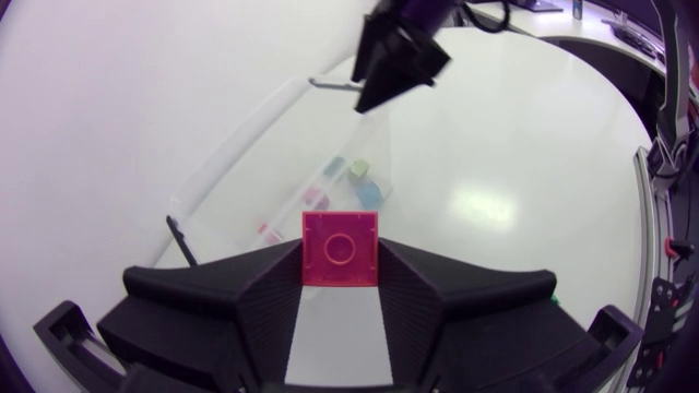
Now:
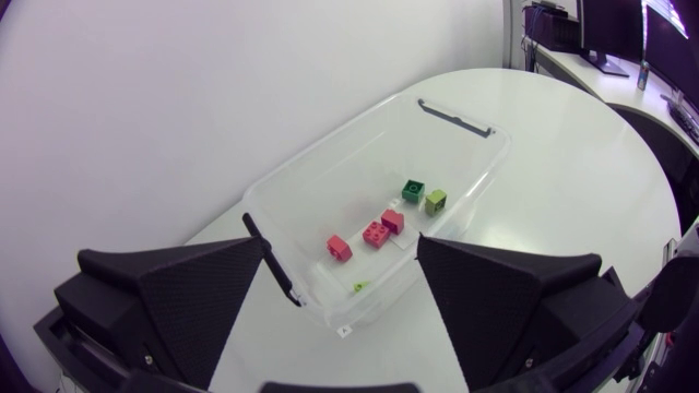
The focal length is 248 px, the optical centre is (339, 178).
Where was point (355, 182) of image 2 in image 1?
[271, 170]
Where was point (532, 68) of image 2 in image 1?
[461, 22]
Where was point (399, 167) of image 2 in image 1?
[316, 147]
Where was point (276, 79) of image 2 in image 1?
[196, 95]
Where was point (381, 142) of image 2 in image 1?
[286, 127]
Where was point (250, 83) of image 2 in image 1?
[173, 105]
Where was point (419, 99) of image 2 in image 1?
[310, 78]
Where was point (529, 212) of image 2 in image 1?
[461, 158]
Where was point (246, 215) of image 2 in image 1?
[168, 217]
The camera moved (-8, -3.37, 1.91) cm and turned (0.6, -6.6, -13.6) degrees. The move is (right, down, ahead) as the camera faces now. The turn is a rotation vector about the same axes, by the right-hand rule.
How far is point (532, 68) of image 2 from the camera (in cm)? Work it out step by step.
In image 1: (461, 22)
Lens distortion: too large to triangulate
Depth ≈ 99.9 cm
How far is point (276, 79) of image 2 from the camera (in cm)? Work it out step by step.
In image 1: (196, 95)
Lens distortion: too large to triangulate
Depth ≈ 47.7 cm
